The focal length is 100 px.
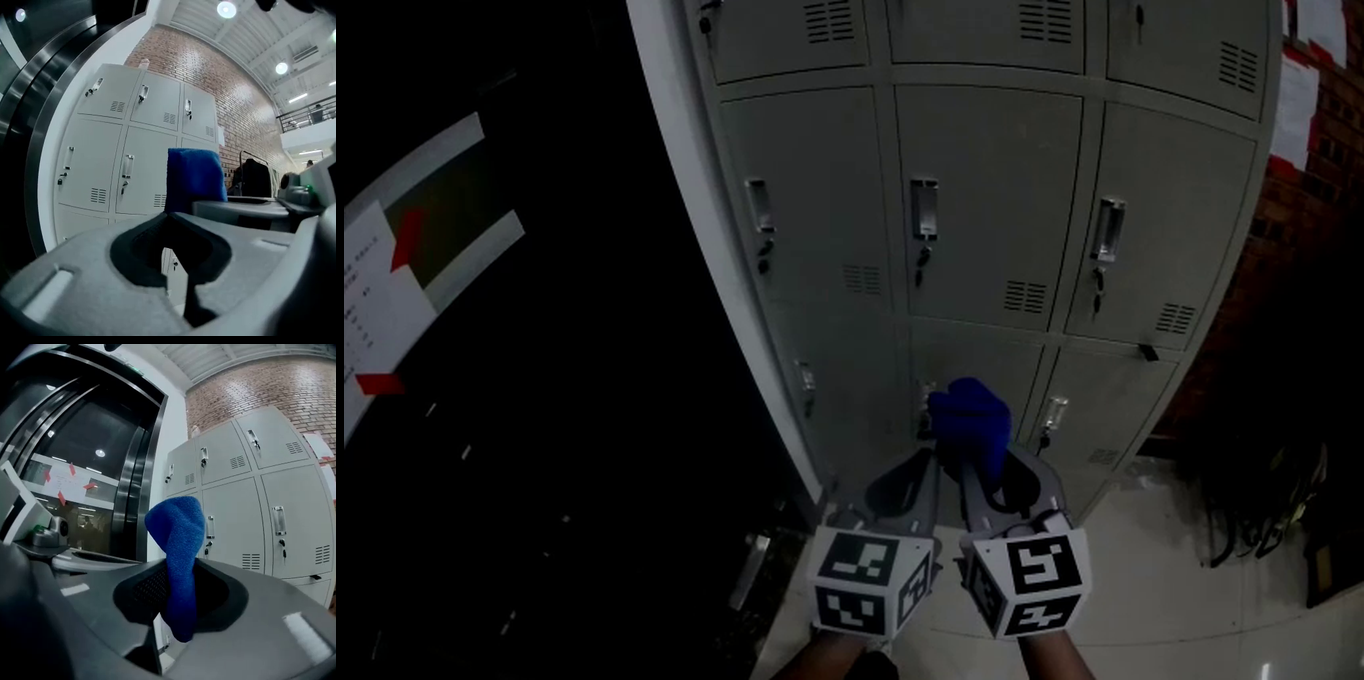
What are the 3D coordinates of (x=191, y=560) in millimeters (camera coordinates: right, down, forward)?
(20, 44, 82)

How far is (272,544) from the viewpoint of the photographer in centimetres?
22.3

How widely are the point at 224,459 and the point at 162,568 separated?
0.563 meters

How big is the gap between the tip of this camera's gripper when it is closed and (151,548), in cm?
57.1

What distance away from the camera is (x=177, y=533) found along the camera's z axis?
8.8cm

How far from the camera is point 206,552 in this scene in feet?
1.349

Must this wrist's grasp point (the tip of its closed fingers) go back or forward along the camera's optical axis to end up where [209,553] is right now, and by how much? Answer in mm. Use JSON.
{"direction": "forward", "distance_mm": 293}

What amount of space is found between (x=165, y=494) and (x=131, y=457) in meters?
0.549

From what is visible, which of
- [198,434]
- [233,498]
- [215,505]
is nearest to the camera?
[233,498]

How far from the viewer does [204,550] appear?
16.73 inches

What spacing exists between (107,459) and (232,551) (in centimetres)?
107.4

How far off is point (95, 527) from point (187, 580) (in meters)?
0.760

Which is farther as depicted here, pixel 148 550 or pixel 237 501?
pixel 148 550

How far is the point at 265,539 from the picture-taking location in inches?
9.62

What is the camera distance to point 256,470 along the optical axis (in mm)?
304

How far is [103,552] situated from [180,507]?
760 millimetres

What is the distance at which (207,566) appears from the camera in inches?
2.88

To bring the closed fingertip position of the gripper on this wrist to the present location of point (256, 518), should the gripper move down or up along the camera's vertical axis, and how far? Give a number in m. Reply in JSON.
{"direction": "up", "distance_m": 0.024}

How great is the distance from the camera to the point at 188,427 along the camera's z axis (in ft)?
4.577

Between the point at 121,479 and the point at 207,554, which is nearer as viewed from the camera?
the point at 207,554

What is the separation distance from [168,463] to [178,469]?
0.176 m

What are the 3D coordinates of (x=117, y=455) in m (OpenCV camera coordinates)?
(-0.475, -0.506, 0.800)

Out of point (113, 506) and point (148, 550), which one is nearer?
point (148, 550)

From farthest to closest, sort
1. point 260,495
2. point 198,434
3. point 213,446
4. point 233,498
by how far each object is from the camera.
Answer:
point 198,434
point 213,446
point 233,498
point 260,495

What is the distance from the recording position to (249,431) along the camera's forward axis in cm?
33.3

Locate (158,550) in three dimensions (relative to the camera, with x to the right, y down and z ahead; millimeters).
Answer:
(-65, 263, 662)

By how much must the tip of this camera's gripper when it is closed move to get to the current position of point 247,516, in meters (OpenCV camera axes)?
(0.297, -0.034, 0.207)
